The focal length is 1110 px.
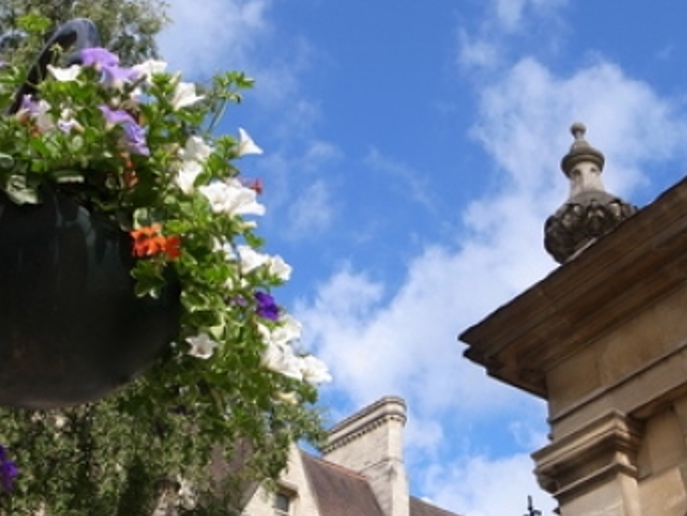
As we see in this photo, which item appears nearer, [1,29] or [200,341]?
[200,341]

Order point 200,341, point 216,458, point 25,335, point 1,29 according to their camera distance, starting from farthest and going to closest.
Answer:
point 216,458, point 1,29, point 200,341, point 25,335

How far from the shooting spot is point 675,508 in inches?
194

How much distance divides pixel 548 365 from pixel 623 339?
51 centimetres

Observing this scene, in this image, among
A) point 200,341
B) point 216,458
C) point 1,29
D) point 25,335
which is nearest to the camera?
point 25,335

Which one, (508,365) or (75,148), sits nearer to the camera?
(75,148)

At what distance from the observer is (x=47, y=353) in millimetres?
2246

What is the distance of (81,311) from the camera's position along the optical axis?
2265 mm

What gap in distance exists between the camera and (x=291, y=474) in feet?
87.1

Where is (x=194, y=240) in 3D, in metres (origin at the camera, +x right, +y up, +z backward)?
(-0.34, 0.04, -2.57)

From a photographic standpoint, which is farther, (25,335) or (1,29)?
(1,29)

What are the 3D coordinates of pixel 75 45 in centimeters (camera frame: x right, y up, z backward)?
(-71, 56, -300)

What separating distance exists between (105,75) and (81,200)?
1.16 feet

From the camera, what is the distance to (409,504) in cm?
3305

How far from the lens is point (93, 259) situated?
2325mm

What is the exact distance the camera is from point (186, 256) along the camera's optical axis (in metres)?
2.49

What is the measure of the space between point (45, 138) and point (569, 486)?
146 inches

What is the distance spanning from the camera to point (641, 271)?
544cm

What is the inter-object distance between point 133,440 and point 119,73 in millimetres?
12589

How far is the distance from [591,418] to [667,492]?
575mm

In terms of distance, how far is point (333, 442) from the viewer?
3459 centimetres

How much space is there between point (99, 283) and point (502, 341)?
3927mm

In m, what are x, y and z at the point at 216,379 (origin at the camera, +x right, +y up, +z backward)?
(-0.33, -0.31, -2.84)
